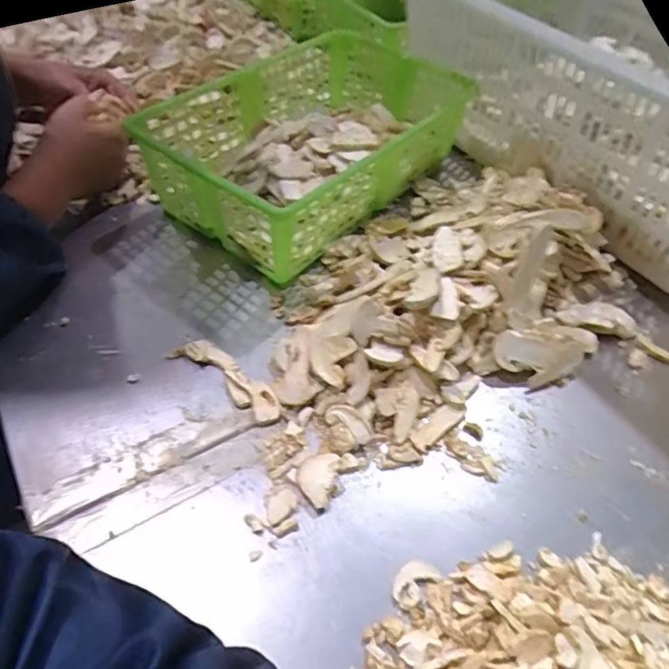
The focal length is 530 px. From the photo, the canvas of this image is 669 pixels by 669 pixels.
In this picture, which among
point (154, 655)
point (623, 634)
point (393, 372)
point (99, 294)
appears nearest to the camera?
point (154, 655)

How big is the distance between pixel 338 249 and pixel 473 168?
0.270 m

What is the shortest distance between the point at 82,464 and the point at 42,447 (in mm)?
36

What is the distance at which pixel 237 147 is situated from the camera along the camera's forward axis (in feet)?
2.071

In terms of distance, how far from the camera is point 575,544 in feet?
1.243

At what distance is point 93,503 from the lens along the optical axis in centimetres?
38.6

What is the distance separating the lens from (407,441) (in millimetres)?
418

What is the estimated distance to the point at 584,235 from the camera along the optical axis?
21.94 inches

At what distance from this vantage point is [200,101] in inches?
23.94

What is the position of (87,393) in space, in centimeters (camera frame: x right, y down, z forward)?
(-20.6, 4.9, 44.6)

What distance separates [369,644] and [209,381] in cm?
23.3

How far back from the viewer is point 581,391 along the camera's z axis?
0.470m

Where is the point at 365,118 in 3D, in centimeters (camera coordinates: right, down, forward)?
(3.8, -26.9, 66.7)

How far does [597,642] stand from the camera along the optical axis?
1.075 feet

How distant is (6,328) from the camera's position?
1.566ft

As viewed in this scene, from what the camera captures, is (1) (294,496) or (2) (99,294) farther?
(2) (99,294)

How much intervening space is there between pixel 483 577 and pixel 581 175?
423 mm

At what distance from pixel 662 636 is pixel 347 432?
243 mm

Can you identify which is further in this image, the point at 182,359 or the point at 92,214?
the point at 92,214

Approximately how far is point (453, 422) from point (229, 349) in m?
0.205

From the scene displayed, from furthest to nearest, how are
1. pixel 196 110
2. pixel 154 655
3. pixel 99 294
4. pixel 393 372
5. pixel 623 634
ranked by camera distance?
pixel 196 110, pixel 99 294, pixel 393 372, pixel 623 634, pixel 154 655

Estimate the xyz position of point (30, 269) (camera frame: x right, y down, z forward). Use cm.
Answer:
(-27.3, -5.8, 48.0)

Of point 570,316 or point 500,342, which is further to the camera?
point 570,316
